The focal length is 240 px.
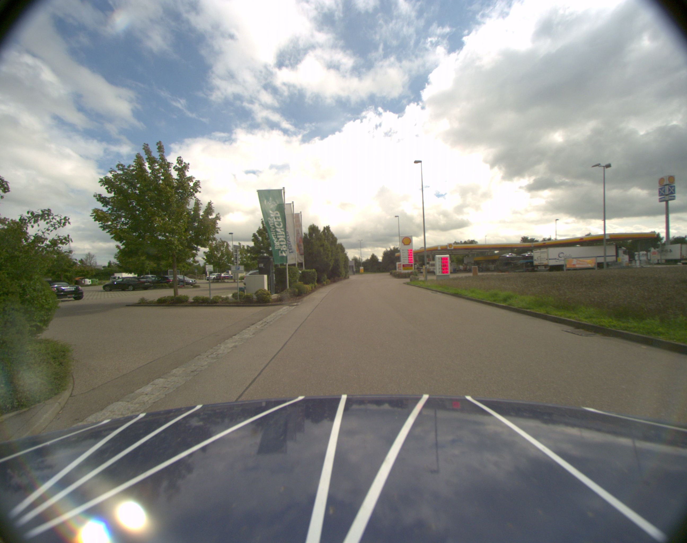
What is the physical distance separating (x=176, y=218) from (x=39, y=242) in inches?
375

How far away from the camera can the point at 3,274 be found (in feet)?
10.6

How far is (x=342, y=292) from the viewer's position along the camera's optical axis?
58.4 feet

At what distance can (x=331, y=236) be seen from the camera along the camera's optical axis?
3057 centimetres

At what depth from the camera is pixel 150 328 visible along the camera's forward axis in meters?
7.60

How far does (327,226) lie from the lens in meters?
30.9

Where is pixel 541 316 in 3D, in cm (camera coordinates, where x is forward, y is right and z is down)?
(719, 587, 126)

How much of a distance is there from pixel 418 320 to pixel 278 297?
30.3 ft

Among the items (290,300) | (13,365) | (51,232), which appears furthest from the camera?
(290,300)

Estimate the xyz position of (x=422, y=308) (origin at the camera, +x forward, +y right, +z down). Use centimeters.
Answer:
(993, 318, 142)

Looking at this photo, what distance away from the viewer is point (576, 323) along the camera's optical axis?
6.18 m

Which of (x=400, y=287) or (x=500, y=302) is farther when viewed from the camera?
(x=400, y=287)

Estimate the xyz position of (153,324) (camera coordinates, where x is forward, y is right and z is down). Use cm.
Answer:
(820, -652, 171)

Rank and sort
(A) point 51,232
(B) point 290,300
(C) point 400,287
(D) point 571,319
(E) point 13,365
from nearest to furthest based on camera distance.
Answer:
1. (E) point 13,365
2. (A) point 51,232
3. (D) point 571,319
4. (B) point 290,300
5. (C) point 400,287

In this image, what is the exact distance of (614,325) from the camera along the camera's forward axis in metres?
5.65

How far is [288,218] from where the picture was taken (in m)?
17.7

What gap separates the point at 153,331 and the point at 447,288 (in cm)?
1522

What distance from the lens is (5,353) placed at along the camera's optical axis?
8.03 feet

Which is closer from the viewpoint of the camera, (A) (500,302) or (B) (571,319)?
(B) (571,319)

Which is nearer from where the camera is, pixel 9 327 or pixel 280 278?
pixel 9 327

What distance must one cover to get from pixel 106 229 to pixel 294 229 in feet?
32.6

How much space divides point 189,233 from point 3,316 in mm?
11696

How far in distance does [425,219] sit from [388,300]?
14205mm
